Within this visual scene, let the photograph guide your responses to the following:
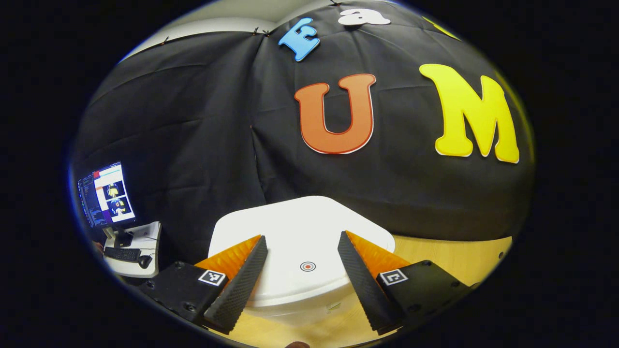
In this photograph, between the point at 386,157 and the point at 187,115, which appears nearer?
the point at 386,157

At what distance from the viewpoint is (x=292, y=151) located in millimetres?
570

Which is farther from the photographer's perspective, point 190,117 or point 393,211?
point 190,117

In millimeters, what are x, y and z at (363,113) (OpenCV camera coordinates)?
(159, -207, 386)

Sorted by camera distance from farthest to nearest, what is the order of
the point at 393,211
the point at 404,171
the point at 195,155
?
the point at 195,155
the point at 393,211
the point at 404,171

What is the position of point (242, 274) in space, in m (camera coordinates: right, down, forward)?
(-0.044, 0.073, 0.077)

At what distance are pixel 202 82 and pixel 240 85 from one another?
211mm

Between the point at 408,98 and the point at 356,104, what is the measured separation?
157 mm

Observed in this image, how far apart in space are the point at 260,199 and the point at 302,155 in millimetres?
362

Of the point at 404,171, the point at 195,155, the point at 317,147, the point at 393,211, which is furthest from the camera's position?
the point at 195,155

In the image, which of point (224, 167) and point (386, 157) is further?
point (224, 167)

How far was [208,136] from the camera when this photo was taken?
22.86 inches

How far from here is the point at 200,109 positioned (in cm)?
53.3

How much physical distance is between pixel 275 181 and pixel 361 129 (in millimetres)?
444

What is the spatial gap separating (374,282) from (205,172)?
747 mm

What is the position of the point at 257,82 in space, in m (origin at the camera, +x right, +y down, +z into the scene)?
(-0.255, -0.551, 0.614)

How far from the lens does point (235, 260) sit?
0.093 m

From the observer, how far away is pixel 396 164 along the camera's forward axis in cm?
36.2

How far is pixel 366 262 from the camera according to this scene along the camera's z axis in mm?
93

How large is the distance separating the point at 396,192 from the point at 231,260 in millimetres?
419

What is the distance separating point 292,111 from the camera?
53.4 centimetres

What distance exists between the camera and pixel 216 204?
2.103ft

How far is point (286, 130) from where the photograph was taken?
0.568 m
